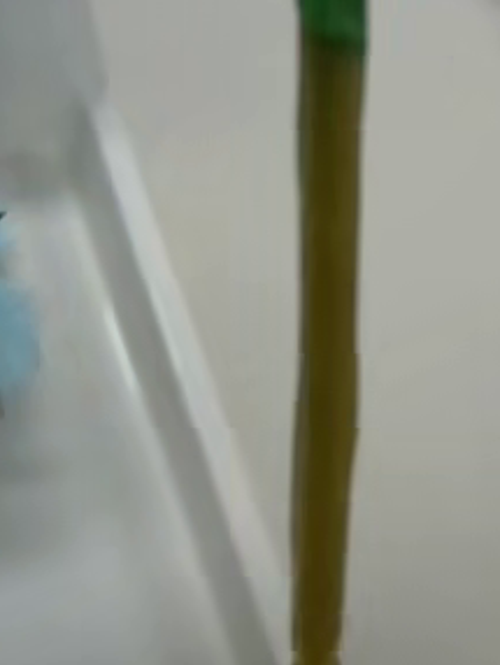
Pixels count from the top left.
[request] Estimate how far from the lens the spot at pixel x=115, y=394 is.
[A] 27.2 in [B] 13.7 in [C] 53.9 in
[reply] B
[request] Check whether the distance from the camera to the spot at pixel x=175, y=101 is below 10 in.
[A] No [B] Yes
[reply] A
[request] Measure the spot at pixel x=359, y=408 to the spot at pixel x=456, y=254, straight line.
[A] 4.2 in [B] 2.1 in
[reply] A
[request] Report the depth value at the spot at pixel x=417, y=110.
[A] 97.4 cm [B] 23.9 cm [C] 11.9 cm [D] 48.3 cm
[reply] D
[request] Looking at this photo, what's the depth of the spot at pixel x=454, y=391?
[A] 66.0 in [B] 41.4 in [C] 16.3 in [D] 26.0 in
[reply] C
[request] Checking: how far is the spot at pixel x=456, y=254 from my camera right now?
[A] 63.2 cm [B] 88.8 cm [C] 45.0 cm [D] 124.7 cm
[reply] C
